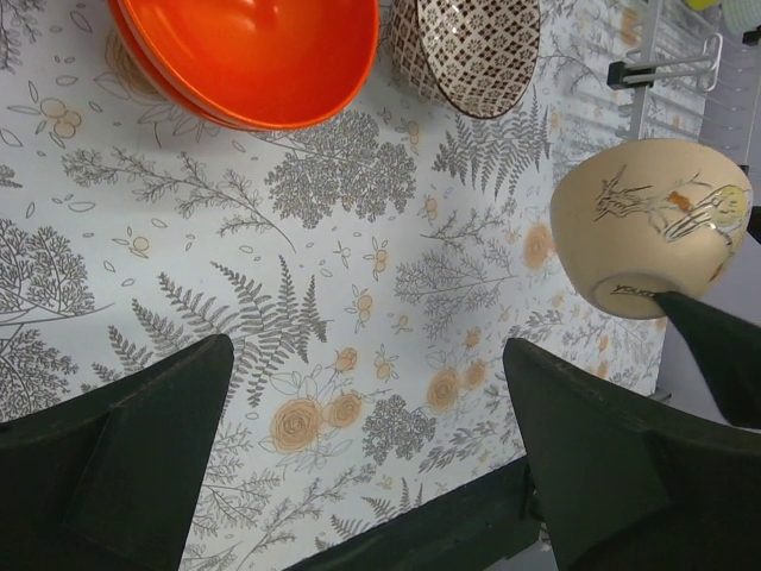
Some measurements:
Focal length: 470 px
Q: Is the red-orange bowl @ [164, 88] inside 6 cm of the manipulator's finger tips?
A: No
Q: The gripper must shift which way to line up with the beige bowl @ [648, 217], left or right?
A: right
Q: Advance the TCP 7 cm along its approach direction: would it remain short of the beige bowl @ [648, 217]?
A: Yes
